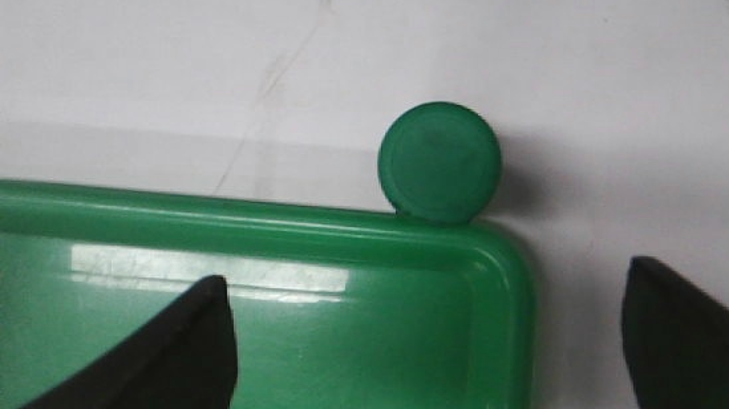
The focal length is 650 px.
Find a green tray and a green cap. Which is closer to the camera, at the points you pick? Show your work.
Green tray: at (385, 333), depth ≈ 27.1 cm
Green cap: at (441, 157), depth ≈ 20.3 cm
Depths: 20.3 < 27.1
Closer: green cap
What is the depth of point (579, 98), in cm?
28.1
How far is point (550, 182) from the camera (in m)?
0.28
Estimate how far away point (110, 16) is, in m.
0.29
